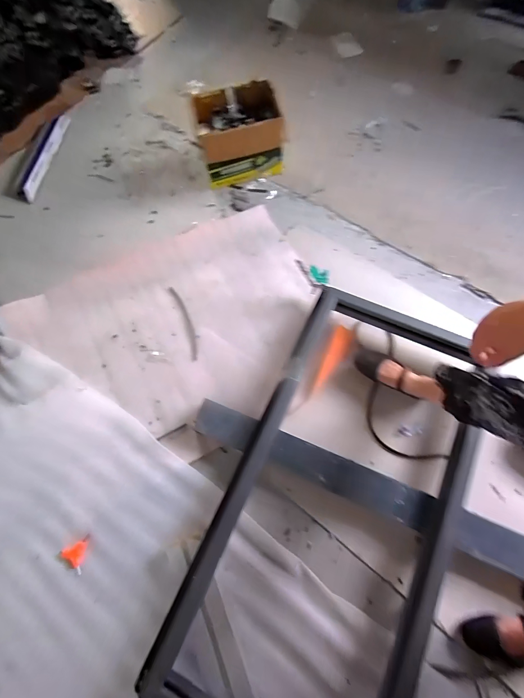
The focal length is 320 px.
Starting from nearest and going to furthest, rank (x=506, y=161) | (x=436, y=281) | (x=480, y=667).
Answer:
(x=480, y=667) < (x=436, y=281) < (x=506, y=161)

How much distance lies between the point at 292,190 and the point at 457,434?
1147 millimetres

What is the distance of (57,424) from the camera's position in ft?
3.36

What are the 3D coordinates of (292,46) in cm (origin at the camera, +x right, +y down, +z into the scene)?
(16.4, -164.9, 172.2)

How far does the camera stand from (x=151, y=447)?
3.229ft

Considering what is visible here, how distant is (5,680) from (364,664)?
0.92m

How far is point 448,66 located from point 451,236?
1.07 meters

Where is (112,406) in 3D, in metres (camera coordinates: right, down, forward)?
(-0.487, 0.186, 1.031)

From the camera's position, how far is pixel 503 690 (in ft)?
2.50

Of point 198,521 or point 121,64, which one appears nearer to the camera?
point 198,521

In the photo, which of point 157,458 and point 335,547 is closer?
point 335,547

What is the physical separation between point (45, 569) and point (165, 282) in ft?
3.15

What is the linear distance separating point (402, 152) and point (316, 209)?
0.51 meters

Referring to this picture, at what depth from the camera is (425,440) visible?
963 mm

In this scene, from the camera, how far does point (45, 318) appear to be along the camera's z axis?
1.14 metres

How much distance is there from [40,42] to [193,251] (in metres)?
1.30

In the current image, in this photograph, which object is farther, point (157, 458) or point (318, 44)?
point (318, 44)

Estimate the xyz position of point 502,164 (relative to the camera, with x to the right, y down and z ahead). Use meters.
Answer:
(1.021, -0.784, 1.342)

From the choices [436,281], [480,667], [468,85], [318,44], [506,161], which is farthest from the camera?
[318,44]

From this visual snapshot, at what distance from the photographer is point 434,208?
130.5cm

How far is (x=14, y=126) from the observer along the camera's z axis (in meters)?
1.55

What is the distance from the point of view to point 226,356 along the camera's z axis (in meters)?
1.08

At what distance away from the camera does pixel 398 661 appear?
792 mm
